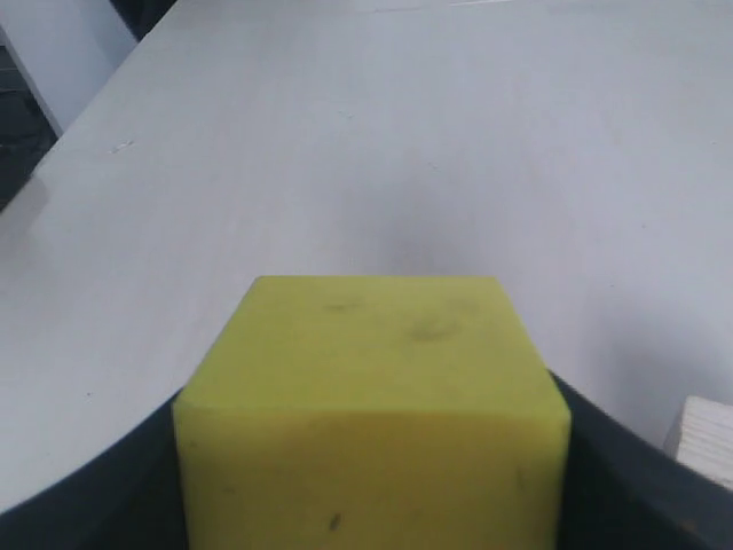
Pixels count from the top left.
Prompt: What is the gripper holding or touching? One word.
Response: Cube

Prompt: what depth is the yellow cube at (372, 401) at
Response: around 0.081 metres

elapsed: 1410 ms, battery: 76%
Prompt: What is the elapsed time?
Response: The elapsed time is 1410 ms.

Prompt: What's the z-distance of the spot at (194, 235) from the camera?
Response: around 0.400 metres

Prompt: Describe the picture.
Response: A yellow cube sits between dark gripper fingers above a pale, lightly marked surface, with part of a light-coloured block at the right edge.

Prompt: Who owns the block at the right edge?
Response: The photo can't show who owns it.

